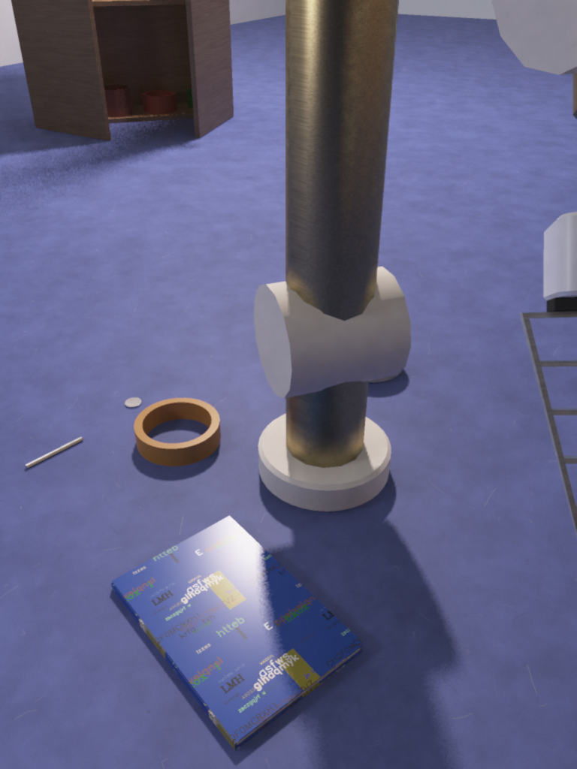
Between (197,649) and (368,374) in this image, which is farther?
(368,374)

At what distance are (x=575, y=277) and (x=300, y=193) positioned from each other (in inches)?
11.79

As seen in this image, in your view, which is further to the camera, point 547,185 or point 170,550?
point 547,185

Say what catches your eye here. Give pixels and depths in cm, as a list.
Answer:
- book [236, 627]: 55.0 cm

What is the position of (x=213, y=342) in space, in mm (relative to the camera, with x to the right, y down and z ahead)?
(-104, -59, 948)

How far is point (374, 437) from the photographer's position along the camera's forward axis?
71.5cm

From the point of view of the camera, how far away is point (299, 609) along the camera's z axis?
22.23 inches

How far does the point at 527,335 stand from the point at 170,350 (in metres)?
0.68

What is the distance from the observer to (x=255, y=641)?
0.54 metres

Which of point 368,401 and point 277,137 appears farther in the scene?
point 277,137

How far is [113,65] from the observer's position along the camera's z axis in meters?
2.08

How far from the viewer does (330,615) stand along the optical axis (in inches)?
22.03

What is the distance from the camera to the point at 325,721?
49.5 cm

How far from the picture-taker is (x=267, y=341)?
629 mm

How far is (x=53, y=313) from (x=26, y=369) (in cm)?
15.6

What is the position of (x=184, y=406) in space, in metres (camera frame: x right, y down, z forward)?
(-0.120, 0.026, 0.789)

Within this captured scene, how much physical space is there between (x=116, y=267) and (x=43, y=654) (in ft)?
2.45

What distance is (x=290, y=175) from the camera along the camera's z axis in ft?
1.77
